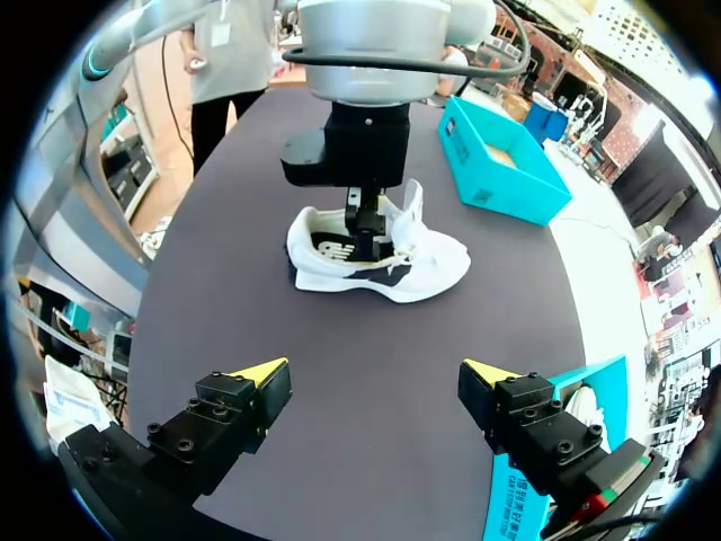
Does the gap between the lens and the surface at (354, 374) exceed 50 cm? No
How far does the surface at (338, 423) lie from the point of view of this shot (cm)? 27.9
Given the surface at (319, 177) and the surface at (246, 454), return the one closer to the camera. surface at (319, 177)
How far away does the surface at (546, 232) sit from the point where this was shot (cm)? 55.2
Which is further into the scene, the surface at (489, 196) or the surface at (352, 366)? surface at (489, 196)
